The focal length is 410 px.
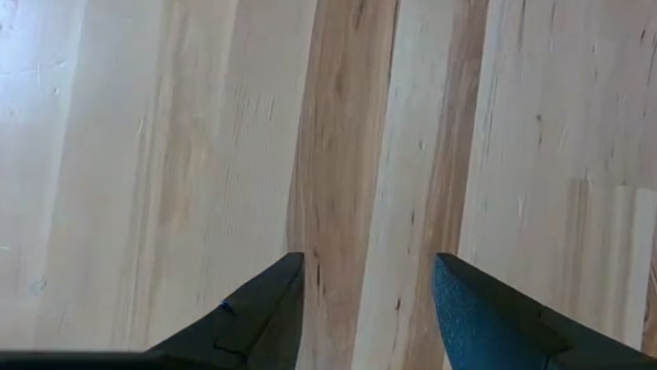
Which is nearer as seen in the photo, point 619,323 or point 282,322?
point 282,322

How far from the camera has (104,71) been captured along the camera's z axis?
237 mm

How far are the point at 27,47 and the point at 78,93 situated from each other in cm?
4.4

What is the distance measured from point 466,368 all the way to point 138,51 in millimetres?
232

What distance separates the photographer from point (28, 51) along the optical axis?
9.66 inches

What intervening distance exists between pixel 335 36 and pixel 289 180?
80mm

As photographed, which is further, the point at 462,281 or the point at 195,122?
the point at 195,122

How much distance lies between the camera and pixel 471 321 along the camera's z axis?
8.2 centimetres

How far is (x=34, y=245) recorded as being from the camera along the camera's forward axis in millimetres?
234

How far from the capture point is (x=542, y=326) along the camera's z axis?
0.07m

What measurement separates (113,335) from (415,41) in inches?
8.87

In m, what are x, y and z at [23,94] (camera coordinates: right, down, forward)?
(-0.177, -0.053, 0.243)

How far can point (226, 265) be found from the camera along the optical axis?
0.22 meters

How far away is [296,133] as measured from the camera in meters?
0.22

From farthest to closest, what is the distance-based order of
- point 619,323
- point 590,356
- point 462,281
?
point 619,323, point 462,281, point 590,356

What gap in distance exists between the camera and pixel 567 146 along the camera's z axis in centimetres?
19.7

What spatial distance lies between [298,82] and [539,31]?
0.12m

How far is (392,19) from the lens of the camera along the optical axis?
8.48 inches

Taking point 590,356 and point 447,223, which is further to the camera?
point 447,223

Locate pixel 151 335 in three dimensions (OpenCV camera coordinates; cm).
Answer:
(-9.5, 8.1, 21.9)

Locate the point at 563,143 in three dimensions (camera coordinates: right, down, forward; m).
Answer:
(0.115, -0.020, 0.198)

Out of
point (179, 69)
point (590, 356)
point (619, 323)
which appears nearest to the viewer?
point (590, 356)

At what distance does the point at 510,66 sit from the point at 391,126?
66 mm
